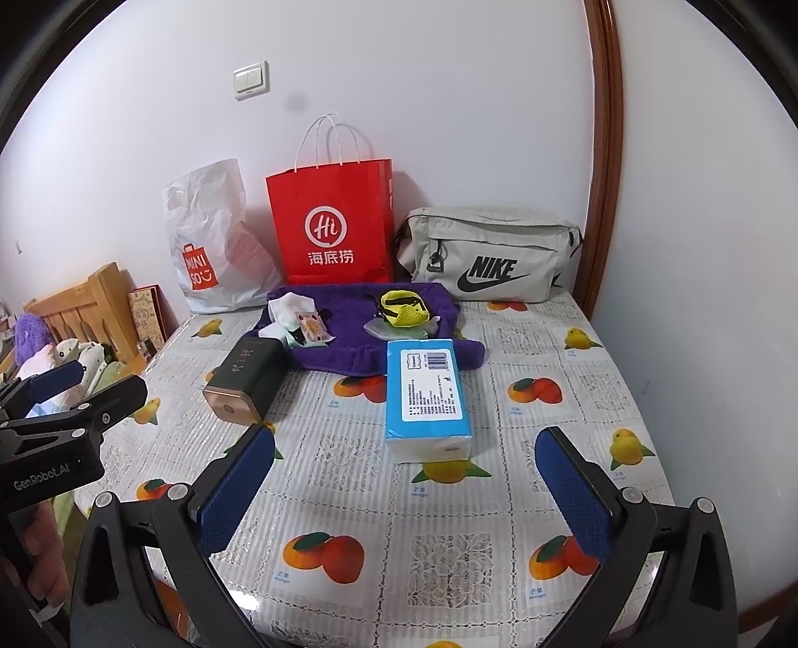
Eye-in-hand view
**Question:** When packing a bag, which of the blue tissue pack or the grey Nike bag at [483, 252] is the less bulky item to fit in?
**Answer:** the blue tissue pack

**Question:** With a close-up lens at one fixed working distance, which of the grey Nike bag at [483, 252] or the blue tissue pack would take less scanning to image completely?
**Answer:** the blue tissue pack

